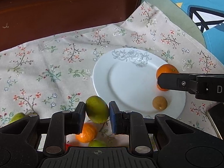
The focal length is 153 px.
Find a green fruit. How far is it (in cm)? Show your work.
Location: (97, 108)
Opposite edges: (94, 95), (99, 123)
Apparent size = √((99 − 94)² + (123 − 95)²) = 28 px
Actual size ≈ 2.8 cm
Depth = focal length × actual size / apparent size = 153 × 2.8 / 28 = 15.3 cm
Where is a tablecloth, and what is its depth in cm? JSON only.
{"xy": [16, 74], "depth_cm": 27.8}
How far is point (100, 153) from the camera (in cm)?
5.7
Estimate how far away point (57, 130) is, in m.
0.077
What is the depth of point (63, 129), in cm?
8.1
